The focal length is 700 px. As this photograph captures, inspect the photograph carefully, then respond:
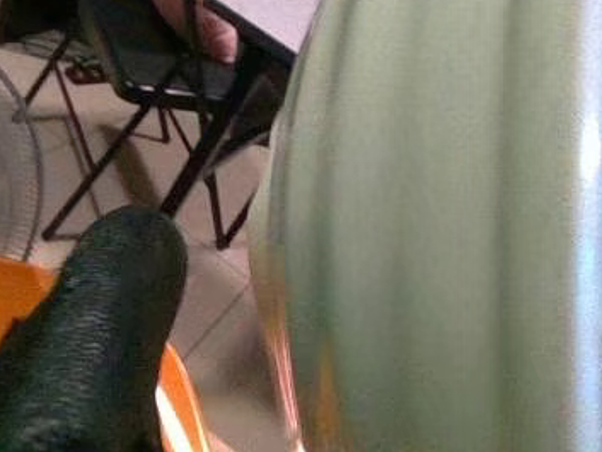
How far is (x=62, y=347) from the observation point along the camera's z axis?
0.067 m

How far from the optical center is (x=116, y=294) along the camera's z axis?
2.91 inches

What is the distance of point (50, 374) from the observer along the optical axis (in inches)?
2.54

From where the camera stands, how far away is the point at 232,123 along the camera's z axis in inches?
31.01

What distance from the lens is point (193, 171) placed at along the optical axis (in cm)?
80.9

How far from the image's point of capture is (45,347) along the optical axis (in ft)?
0.223

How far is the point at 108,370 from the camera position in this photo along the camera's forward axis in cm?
6.6

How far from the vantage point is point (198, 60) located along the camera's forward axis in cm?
105.5
